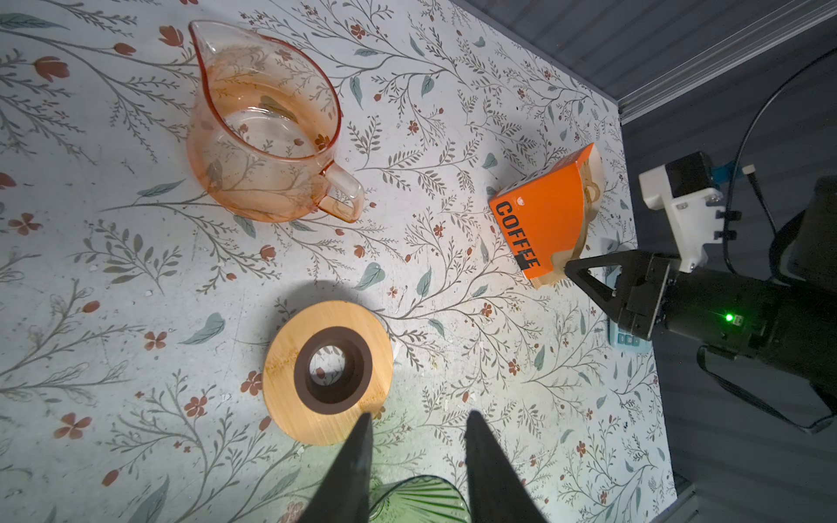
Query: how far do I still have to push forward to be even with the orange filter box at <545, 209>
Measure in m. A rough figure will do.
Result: 0.25 m
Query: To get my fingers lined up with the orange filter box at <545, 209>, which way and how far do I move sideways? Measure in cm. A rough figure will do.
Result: 14 cm right
